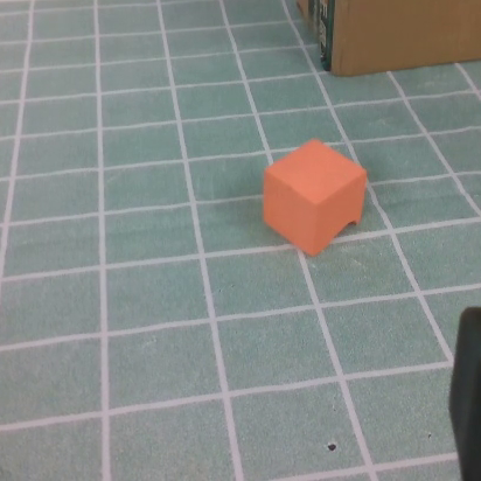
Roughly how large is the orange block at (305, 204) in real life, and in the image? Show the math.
Physical span ≈ 4.8 cm
Edge pixels: (283, 235), (341, 155)
Span in pixels = √((341 − 283)² + (235 − 155)²) = 99 px
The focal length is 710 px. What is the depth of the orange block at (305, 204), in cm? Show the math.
Distance = focal length × physical span / span in pixels = 710 × 4.8 / 99 = 34.4 cm
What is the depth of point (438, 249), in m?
0.350
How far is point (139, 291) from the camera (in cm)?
33.2
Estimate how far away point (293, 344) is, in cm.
30.7
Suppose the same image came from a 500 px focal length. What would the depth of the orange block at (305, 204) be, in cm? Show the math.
Distance = focal length × physical span / span in pixels = 500 × 4.8 / 99 = 24.2 cm
